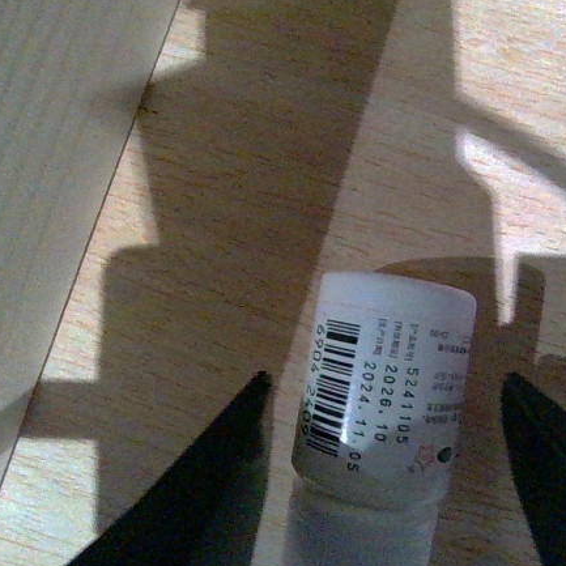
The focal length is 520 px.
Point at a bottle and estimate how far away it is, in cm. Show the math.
Position in the image: (388, 348)
Edge pixels: (297, 422), (455, 445)
Size in pixels = sqrt((455 - 297)**2 + (445 - 422)**2) = 160 px
Physical size ~ 2.7 cm
Depth = focal length * physical size / size in pixels = 520 * 2.7 / 160 = 8.8 cm
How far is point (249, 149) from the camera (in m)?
0.118
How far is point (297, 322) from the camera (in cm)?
11.3
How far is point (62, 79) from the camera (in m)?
0.093
